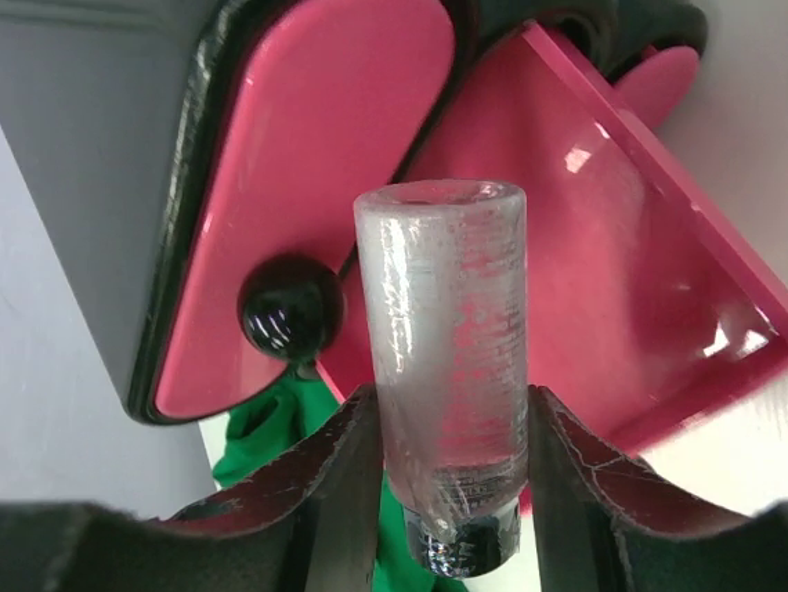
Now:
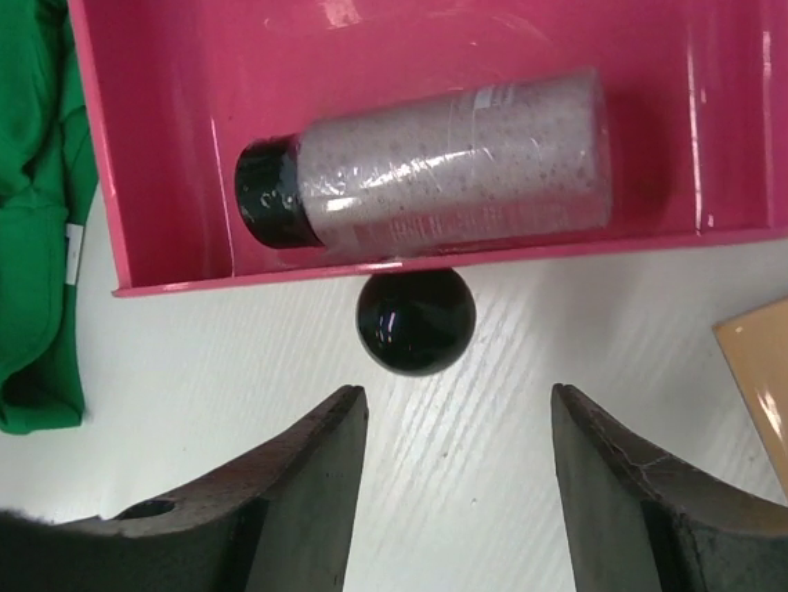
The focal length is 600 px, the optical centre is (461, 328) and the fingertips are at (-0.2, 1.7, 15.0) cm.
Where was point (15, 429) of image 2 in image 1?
out of view
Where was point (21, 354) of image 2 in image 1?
[425, 586]
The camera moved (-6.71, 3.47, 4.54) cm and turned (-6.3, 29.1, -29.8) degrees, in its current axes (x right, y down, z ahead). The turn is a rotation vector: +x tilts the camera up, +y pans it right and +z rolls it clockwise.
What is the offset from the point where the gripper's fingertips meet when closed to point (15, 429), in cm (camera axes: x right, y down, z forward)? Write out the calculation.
Match in image 1: out of view, so can't triangulate
Depth ≈ 28.1 cm
Right of the camera ≈ -21.1 cm
Down from the camera ≈ 4.8 cm
From the fingertips = (right, down, depth) − fingertips = (-21.1, 4.8, 28.1) − (-0.2, 1.7, 15.0) = (-20.9, 3.1, 13.1) cm
Between the fingers? no
